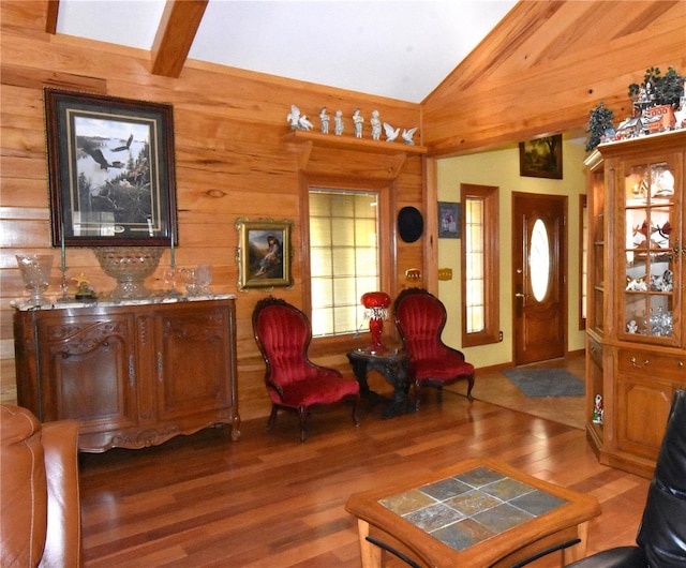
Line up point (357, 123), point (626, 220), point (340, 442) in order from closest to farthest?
1. point (626, 220)
2. point (340, 442)
3. point (357, 123)

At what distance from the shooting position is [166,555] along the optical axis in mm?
2596

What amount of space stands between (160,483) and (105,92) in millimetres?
2763

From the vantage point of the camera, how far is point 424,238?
578 cm

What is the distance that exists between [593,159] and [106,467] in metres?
3.92

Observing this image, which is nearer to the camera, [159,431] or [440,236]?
[159,431]

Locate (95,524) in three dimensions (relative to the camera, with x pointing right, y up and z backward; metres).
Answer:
(-1.31, -1.28, -2.92)

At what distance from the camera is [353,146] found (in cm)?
504

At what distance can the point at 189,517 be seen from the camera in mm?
2980

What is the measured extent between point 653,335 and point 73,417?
11.9 feet

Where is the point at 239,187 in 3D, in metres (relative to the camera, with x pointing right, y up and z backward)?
(-0.86, 0.81, -4.59)

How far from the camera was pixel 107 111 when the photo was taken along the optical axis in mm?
3988

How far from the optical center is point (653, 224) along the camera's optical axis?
3365 mm

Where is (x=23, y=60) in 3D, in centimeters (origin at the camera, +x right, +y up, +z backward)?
(-215, 150, -370)

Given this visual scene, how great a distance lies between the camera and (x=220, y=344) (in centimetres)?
401

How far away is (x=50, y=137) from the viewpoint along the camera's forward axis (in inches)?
148

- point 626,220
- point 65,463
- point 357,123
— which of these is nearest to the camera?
point 65,463

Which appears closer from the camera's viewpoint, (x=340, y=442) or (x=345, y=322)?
(x=340, y=442)

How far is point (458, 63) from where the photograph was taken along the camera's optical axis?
514cm

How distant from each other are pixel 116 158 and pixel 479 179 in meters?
3.92

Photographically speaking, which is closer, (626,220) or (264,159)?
(626,220)

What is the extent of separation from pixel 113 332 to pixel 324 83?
9.45 feet

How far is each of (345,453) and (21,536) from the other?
8.80 ft
